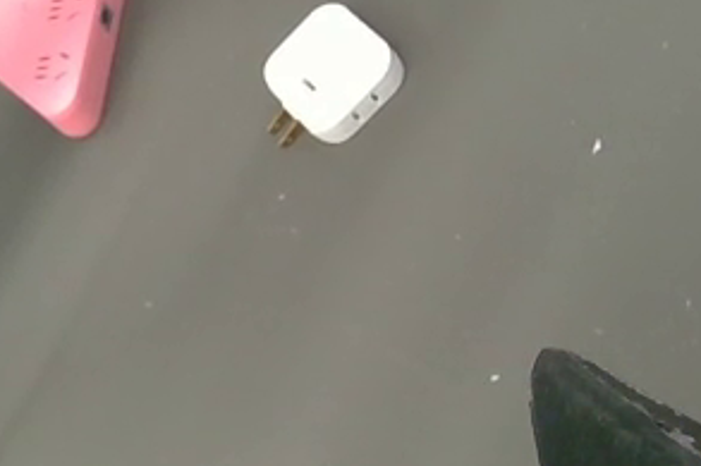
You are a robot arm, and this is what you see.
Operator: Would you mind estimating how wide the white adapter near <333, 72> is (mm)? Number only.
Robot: 74
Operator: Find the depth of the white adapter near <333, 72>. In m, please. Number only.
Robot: 0.465
